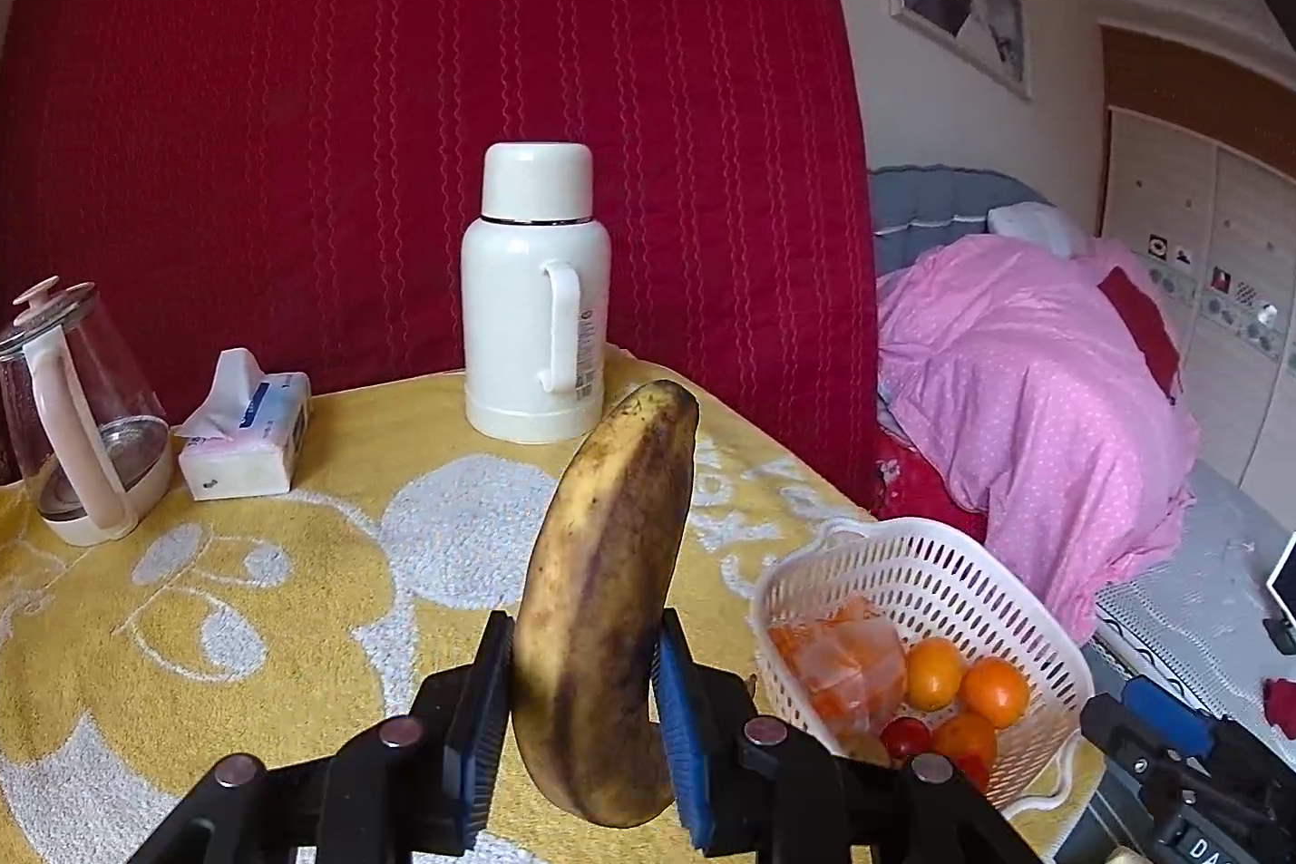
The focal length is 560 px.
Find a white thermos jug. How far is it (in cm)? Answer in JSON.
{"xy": [533, 293], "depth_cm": 39.5}
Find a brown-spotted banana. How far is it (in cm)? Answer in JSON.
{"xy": [602, 600], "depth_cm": 10.3}
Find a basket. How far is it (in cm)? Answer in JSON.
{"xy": [940, 583], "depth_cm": 27.7}
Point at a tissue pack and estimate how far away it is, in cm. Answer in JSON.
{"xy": [248, 428], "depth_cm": 37.7}
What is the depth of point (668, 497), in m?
0.116
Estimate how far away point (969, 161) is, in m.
1.368
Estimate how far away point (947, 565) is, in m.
0.277
